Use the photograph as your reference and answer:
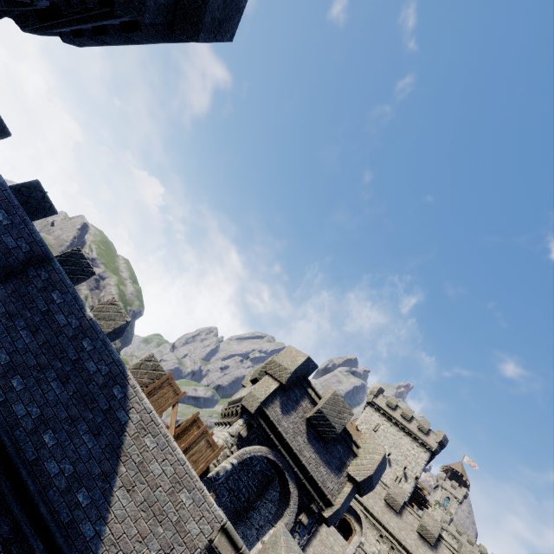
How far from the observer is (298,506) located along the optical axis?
11.2 metres

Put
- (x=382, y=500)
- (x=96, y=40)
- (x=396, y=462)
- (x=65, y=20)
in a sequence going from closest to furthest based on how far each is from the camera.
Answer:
1. (x=65, y=20)
2. (x=96, y=40)
3. (x=382, y=500)
4. (x=396, y=462)

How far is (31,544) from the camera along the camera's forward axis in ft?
17.9

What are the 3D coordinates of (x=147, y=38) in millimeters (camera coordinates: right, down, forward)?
(-3946, -7271, 8445)

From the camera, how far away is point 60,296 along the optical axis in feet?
24.6

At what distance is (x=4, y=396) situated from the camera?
6.23 metres

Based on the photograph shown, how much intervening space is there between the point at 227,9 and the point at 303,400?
45.4ft

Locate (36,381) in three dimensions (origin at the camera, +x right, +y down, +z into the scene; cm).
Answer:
(-566, 246, 653)

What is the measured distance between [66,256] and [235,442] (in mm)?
10524

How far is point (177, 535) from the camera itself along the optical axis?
20.2ft

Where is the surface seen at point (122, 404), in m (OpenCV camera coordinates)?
(-3.84, 3.17, 6.89)

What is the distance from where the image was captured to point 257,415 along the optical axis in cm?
1181

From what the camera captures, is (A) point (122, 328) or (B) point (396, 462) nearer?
(A) point (122, 328)

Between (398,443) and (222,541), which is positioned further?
(398,443)

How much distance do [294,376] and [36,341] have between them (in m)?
9.44

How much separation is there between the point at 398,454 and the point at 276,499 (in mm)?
34499

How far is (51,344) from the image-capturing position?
694 cm

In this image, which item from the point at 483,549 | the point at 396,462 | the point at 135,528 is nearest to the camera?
the point at 135,528

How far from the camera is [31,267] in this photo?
7.57 meters

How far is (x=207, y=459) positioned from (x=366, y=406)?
41.1m

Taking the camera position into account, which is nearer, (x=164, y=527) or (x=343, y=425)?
(x=164, y=527)

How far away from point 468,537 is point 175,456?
9622cm

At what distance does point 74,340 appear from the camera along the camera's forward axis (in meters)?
7.14
